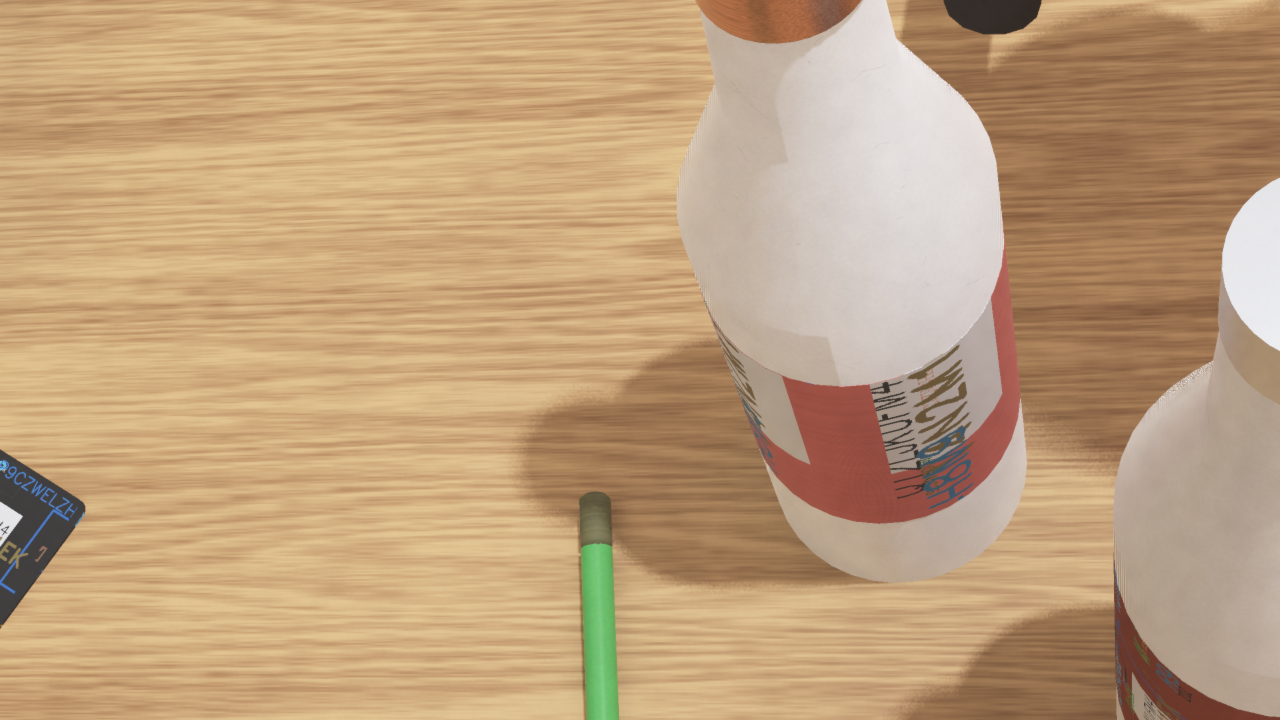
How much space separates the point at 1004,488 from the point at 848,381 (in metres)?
0.099

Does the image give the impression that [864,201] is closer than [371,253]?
Yes

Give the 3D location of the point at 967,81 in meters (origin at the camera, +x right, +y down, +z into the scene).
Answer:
(0.083, -0.071, 0.606)

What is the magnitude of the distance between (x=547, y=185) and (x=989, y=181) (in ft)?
0.664

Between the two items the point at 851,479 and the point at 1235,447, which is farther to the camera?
the point at 851,479

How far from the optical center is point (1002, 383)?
1.615ft

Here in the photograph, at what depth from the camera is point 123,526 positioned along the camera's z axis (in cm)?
59.9

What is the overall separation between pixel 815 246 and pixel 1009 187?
18.7 cm

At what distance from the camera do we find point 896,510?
0.512 m

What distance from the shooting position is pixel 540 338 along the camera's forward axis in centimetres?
59.9

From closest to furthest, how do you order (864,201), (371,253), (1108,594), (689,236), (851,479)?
(864,201), (689,236), (851,479), (1108,594), (371,253)

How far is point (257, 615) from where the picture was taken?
1.909 ft

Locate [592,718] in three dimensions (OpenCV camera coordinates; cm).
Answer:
(-1.1, 8.2, 54.8)

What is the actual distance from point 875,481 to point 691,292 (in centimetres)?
11.4

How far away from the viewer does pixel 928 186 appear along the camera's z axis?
416 millimetres

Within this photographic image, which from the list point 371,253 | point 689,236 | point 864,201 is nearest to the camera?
point 864,201

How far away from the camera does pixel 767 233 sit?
41.8 cm

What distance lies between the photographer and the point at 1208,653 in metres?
0.395

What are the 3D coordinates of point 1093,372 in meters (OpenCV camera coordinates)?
(0.108, 0.003, 0.568)

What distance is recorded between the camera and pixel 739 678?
0.553 meters

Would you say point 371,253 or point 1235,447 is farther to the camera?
point 371,253

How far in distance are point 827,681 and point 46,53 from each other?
0.286 m

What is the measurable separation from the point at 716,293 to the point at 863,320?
2.9 cm
